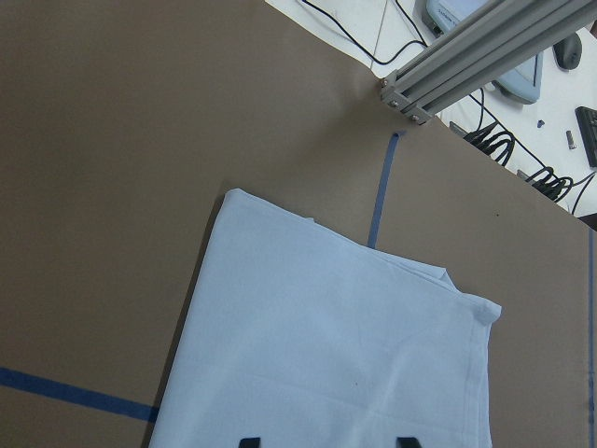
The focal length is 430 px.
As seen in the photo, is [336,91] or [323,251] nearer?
[323,251]

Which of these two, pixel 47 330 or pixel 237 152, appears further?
pixel 237 152

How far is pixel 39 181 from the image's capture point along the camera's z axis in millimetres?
311

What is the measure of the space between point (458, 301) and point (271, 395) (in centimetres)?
25.2

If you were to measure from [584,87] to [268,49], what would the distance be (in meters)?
0.94

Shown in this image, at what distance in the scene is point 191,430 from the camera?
0.32 meters

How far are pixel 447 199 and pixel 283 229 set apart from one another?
23.5 cm

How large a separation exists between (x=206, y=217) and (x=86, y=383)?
0.494ft

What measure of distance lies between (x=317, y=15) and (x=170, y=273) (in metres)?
0.48

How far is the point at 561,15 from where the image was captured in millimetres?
363

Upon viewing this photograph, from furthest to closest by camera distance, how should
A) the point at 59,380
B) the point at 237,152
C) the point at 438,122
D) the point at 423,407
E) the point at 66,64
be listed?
1. the point at 438,122
2. the point at 423,407
3. the point at 237,152
4. the point at 66,64
5. the point at 59,380

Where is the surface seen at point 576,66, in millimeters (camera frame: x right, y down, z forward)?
(653, -375, 1013)

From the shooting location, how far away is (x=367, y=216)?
0.46 metres

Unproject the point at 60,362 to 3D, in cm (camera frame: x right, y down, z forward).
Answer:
(-16.0, 9.1, 29.1)

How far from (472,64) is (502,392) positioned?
36.2cm

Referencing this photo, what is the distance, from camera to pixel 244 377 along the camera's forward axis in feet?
1.15

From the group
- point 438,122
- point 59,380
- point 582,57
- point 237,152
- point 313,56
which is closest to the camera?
point 59,380

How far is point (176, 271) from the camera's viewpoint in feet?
1.13

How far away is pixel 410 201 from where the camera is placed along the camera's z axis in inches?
19.51

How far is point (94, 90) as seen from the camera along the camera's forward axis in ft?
1.13

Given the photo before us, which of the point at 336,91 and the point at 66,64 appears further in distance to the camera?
the point at 336,91

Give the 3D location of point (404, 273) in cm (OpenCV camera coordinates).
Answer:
(11.3, 5.0, 46.4)

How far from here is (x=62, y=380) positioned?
11.37 inches
